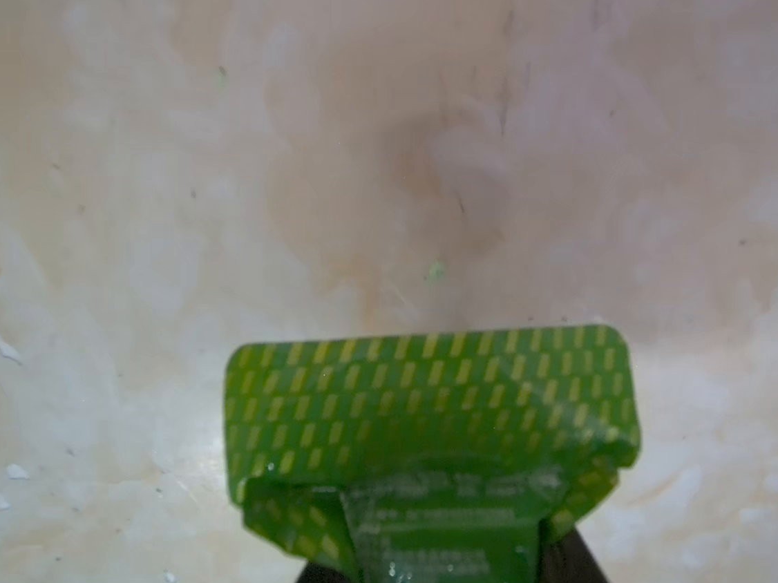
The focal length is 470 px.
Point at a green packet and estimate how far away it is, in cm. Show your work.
Location: (381, 449)
Opposite edges: (247, 527), (592, 507)
Size in pixels = √((592 - 247)² + (527 - 507)²) = 346 px
Actual size ≈ 5.4 cm
Depth = focal length × actual size / size in pixels = 470 × 5.4 / 346 = 7.3 cm
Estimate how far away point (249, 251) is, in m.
0.12
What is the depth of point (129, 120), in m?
0.12
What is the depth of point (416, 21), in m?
0.11
